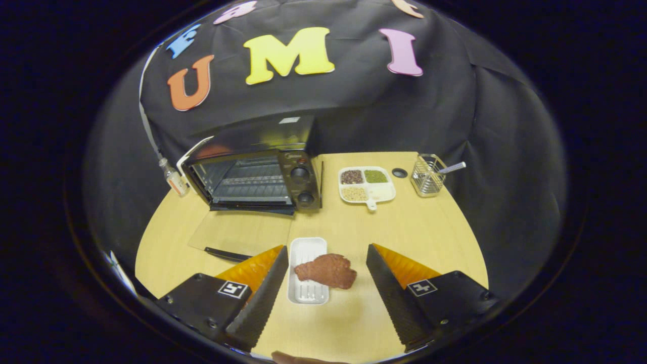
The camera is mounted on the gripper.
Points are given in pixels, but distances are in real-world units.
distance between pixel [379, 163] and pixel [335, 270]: 17.2 inches.
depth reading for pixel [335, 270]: 8.7 inches.
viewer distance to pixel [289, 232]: 14.0 inches.
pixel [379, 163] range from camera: 21.5 inches.
